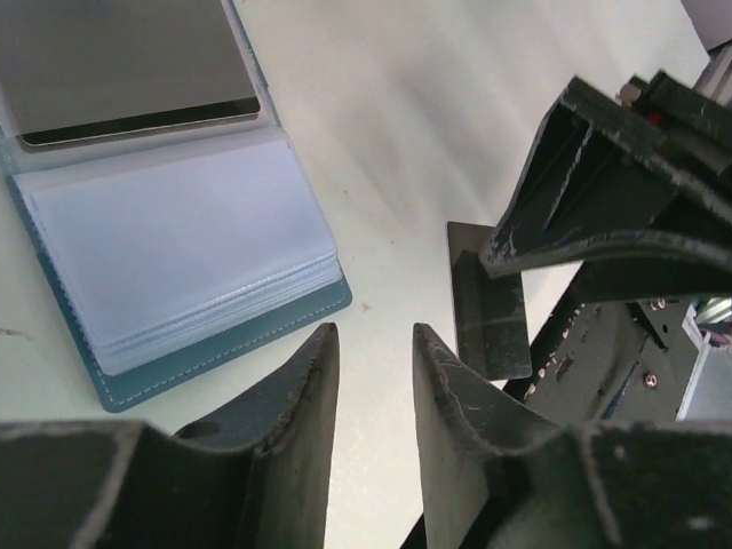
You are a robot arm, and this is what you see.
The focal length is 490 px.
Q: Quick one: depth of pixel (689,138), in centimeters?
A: Approximately 16.8 cm.
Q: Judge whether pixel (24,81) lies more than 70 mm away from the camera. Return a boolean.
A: True
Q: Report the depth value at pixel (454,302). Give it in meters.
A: Approximately 0.253 m.
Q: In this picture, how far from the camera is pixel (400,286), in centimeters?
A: Approximately 23.8 cm.
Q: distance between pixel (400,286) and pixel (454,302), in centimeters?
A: Approximately 3.4 cm.
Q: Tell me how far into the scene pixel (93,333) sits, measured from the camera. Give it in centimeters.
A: Approximately 15.7 cm.
